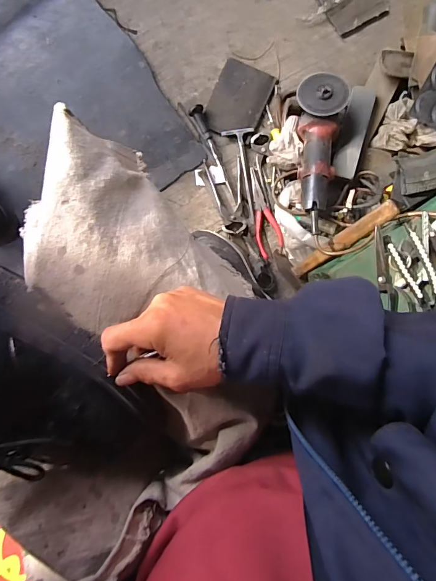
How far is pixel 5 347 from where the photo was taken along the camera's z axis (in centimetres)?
30.4

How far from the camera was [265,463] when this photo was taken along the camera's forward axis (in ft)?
1.15

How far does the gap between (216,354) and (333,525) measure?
13.2cm

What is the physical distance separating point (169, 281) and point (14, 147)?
56.0 centimetres

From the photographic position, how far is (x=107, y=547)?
0.35 m

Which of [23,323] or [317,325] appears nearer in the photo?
[317,325]

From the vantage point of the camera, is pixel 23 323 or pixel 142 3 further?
pixel 142 3

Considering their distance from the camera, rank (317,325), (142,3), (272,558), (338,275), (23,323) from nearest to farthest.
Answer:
1. (272,558)
2. (317,325)
3. (23,323)
4. (338,275)
5. (142,3)

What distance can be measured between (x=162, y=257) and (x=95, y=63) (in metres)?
0.57

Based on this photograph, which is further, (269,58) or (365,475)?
(269,58)

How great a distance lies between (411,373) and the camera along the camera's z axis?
0.853ft

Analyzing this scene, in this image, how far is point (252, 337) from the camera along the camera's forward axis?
0.28 m

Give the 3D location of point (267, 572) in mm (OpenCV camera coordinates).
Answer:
(30, 167, 220)

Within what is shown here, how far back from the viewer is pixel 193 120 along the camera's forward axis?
72.6cm

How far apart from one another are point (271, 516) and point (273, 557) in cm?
2.9

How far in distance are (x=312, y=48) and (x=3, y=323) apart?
0.76 meters

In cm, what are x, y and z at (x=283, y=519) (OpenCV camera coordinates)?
(4.5, 15.6, 25.3)

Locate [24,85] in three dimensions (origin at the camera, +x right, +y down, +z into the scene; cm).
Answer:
(-36.8, -38.9, 70.3)

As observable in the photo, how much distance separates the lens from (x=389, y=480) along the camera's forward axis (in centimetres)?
25.4

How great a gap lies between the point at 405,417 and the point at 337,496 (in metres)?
0.09

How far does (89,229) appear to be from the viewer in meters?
0.34

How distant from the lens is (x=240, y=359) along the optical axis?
28.3 cm

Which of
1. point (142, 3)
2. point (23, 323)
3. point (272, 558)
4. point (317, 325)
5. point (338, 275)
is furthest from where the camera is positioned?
point (142, 3)
